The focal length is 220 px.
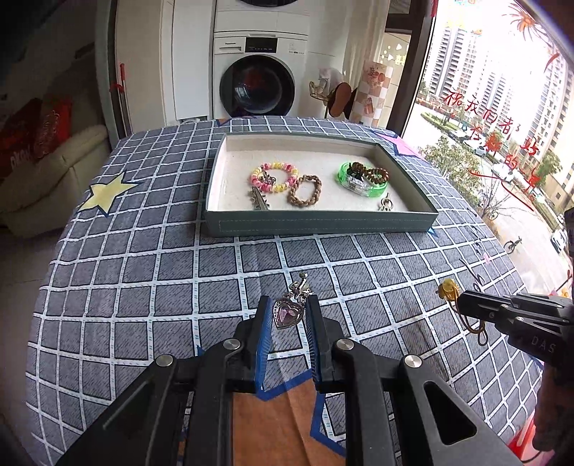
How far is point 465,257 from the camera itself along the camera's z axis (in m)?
0.248

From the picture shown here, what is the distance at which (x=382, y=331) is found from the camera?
17.5 cm

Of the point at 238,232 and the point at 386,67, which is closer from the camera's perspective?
the point at 238,232

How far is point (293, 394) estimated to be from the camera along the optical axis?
13.6 centimetres

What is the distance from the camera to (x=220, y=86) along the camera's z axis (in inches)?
42.13

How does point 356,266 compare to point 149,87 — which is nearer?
point 356,266

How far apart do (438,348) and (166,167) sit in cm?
44.3

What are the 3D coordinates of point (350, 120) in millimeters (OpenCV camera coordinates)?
(344, -707, 1078)

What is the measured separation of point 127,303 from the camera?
16.2 cm

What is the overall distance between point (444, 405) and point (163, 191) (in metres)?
0.343

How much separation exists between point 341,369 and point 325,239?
17.9cm

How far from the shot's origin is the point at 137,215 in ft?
0.768

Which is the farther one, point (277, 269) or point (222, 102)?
point (222, 102)

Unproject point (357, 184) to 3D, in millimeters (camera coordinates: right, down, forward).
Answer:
(95, -85, 291)

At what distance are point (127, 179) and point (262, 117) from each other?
355mm

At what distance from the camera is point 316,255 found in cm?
22.3

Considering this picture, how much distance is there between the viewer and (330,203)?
275 mm

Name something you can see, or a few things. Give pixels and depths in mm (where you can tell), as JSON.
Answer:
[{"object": "green bangle", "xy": [362, 186]}, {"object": "washing machine", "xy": [258, 72], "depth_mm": 991}, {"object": "pink stone", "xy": [288, 313], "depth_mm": 124}, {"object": "pastel bead bracelet", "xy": [274, 177]}, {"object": "brown chain bracelet", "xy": [304, 189]}, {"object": "grey jewelry tray", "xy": [323, 224], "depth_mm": 230}]
